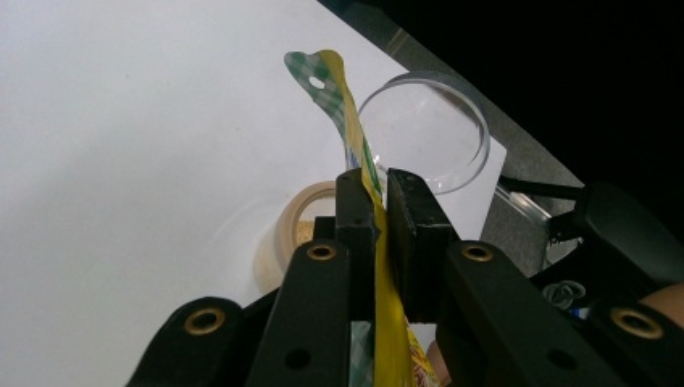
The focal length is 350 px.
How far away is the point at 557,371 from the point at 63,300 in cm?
28.7

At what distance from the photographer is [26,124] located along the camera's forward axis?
10.23 inches

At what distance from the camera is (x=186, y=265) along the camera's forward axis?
10.57 inches

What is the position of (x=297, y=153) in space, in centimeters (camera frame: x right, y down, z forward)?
(-4.3, -3.9, 34.2)

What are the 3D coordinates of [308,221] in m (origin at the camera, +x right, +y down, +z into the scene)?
(-0.022, 0.019, 0.234)

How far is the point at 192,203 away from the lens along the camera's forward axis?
28.7 centimetres

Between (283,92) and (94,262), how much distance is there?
223 mm

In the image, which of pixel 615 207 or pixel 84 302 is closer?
pixel 84 302

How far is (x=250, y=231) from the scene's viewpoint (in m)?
0.298

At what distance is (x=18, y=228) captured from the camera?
9.29 inches

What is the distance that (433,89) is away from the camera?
0.608 ft

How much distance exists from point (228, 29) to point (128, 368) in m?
0.317

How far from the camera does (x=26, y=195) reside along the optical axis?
0.244 metres

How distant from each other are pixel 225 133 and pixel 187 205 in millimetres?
77

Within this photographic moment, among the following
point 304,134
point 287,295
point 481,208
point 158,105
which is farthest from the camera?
point 481,208

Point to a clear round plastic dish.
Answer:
(428, 131)

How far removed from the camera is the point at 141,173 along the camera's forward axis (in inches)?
11.00

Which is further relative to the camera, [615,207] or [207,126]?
[615,207]
